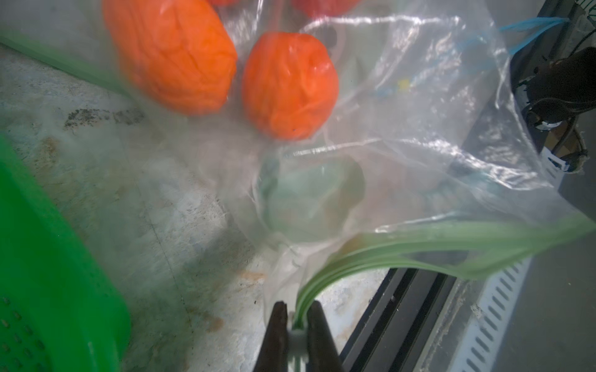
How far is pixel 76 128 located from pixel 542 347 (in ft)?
1.53

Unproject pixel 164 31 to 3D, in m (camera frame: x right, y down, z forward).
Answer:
(-0.067, -0.076, 0.108)

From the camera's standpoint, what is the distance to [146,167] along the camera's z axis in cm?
17.0

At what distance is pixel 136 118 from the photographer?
0.18 meters

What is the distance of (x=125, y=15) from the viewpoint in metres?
0.11

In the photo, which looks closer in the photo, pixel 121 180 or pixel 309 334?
pixel 309 334

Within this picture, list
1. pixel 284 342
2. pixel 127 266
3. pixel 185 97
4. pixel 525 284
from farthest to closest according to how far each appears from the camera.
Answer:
pixel 525 284 → pixel 127 266 → pixel 185 97 → pixel 284 342

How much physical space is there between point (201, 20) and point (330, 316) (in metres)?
0.21

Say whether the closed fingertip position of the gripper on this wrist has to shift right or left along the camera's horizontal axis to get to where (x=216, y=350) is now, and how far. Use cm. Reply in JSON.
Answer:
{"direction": "left", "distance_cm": 5.8}

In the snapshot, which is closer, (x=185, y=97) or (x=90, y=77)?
(x=185, y=97)

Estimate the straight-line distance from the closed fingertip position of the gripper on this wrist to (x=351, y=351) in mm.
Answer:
118

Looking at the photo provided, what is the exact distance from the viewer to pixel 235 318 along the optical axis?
161 millimetres

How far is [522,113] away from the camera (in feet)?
0.81

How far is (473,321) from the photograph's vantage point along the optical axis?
0.20 meters

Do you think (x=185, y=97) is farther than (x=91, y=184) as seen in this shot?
No

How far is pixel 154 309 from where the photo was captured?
150mm

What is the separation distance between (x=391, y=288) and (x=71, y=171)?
27.7 centimetres

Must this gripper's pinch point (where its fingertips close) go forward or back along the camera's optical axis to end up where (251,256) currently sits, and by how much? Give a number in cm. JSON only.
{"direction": "forward", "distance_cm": 7.6}

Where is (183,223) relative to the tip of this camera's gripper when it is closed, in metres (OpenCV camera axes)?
(-0.089, -0.024, 0.072)

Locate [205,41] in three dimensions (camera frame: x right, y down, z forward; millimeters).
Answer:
(-48, -73, 111)

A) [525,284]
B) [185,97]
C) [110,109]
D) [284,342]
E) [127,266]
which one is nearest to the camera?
[284,342]

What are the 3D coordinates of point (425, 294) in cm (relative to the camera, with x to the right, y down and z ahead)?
(12.3, 9.4, 19.7)

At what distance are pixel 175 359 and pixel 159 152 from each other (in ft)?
0.48

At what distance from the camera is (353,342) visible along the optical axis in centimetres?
17.4

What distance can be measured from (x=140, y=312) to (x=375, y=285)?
0.612 ft

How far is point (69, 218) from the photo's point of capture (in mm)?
150
